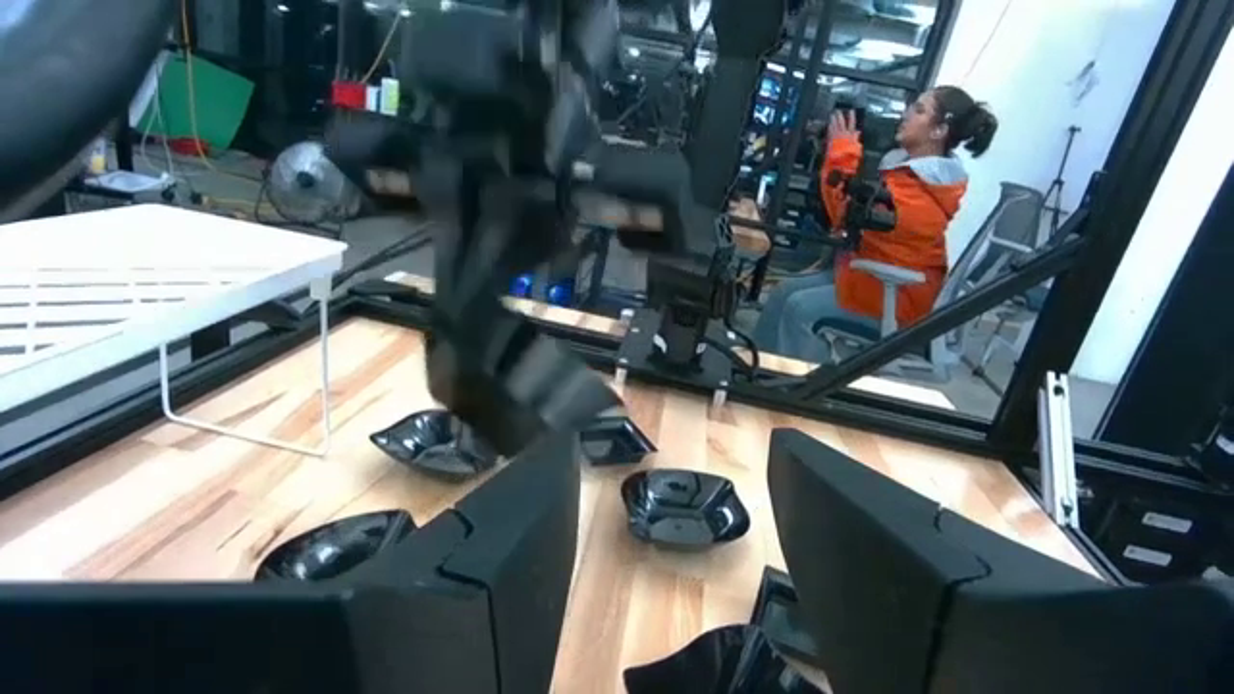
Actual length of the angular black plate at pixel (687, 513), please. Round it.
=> about 8 cm
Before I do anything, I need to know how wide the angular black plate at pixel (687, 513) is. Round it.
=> about 5 cm
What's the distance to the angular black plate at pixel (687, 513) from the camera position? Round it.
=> about 42 cm
